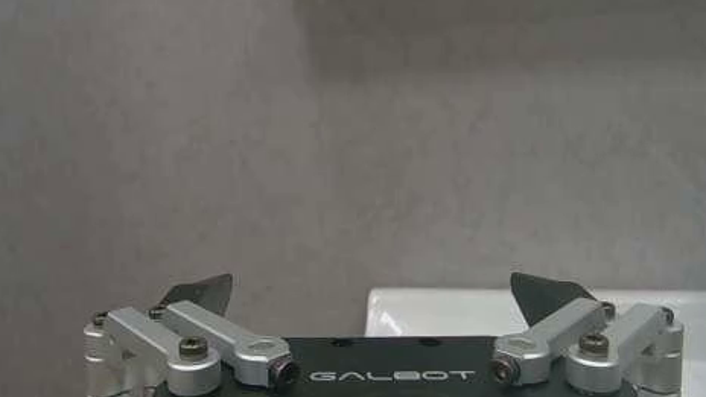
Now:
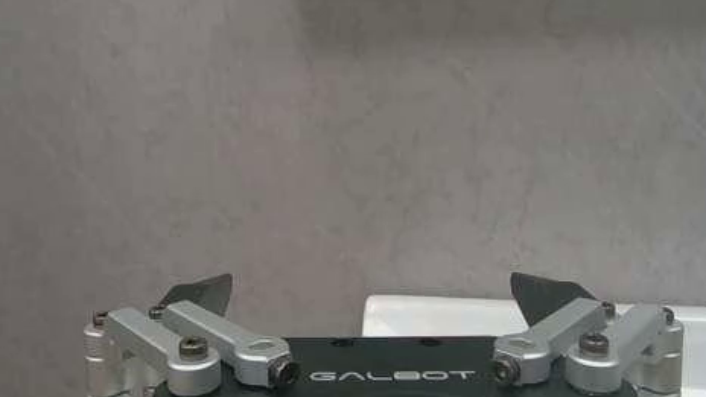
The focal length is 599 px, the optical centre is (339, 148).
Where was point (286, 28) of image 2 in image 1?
[297, 61]
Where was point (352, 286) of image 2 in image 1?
[355, 281]
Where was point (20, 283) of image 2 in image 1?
[63, 288]
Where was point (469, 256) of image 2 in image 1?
[457, 253]
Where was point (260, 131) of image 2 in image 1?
[276, 150]
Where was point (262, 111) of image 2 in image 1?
[277, 133]
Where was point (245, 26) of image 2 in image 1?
[262, 61]
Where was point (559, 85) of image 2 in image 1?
[528, 107]
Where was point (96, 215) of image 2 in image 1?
[132, 225]
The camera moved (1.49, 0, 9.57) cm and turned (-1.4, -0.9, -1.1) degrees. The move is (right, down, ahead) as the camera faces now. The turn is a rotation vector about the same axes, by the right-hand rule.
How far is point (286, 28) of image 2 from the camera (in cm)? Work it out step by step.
In image 1: (297, 61)
Lens distortion: small
Without the rotation = (297, 61) rotated by (1.4, 0.9, 1.1) degrees = (308, 45)
Parallax in x = 308 - 286 = 22 px
Pixels from centre = 308 - 339 = -31 px
Depth = (focal length · move right - pixels from centre · move ahead) / parallax = (599 · 1.49 - (-31) · 9.57) / 22 = (892.51 - (-296.67)) / 22 = 1189.18 / 22 = 54.1 cm
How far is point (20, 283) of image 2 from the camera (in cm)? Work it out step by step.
In image 1: (63, 288)
Lens distortion: small
Without the rotation = (63, 288) rotated by (1.4, 0.9, 1.1) degrees = (73, 267)
Parallax in x = 73 - 20 = 53 px
Pixels from centre = 73 - 339 = -266 px
Depth = (focal length · move right - pixels from centre · move ahead) / parallax = (599 · 1.49 - (-266) · 9.57) / 53 = (892.51 - (-2545.62)) / 53 = 3438.13 / 53 = 64.9 cm
